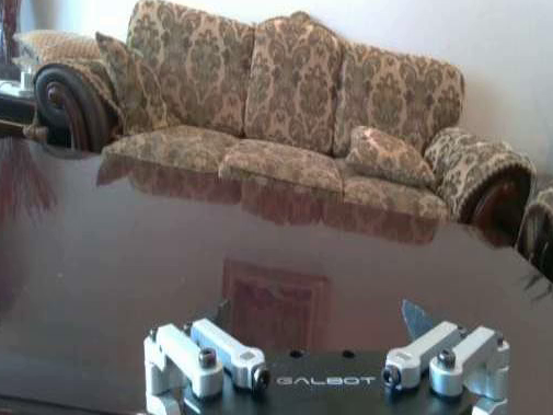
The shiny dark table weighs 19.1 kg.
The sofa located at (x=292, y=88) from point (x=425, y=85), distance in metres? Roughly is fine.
0.8
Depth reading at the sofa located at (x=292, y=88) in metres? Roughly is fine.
2.1
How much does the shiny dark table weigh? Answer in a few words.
19.1 kg
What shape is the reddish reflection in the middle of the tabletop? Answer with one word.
Rectangle
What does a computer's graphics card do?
It produces the images that are shown on the screen.
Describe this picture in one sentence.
A robot gripper is held over a shiny dark table, with a patterned sofa against a pale wall behind it.
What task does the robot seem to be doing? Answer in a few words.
No clear task; gripper is empty
